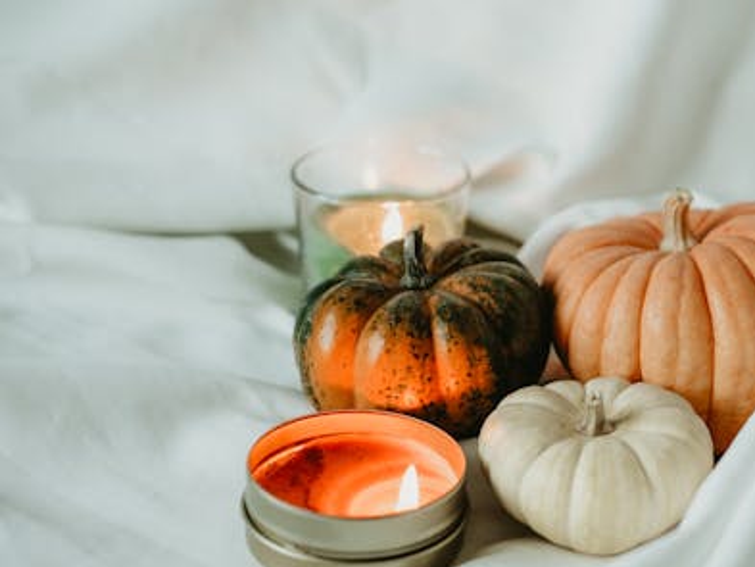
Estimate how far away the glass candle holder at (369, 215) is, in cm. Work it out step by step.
Opposite edges: (297, 230), (469, 169)
Actual size ≈ 7.0 cm
Size in pixels = √((469 - 297)² + (230 - 169)²) = 182 px
Focal length ≈ 1790 px
Depth = focal length · actual size / size in pixels = 1790 · 7.0 / 182 = 68.8 cm
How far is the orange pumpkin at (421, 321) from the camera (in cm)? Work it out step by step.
Opposite edges: (293, 334), (549, 334)
Actual size ≈ 8.2 cm
Size in pixels = 549 - 293 = 256 px
Depth = focal length · actual size / size in pixels = 1790 · 8.2 / 256 = 57.3 cm
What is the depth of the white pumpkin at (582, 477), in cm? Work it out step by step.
Opposite edges: (479, 459), (714, 459)
Actual size ≈ 6.8 cm
Size in pixels = 714 - 479 = 235 px
Depth = focal length · actual size / size in pixels = 1790 · 6.8 / 235 = 51.8 cm
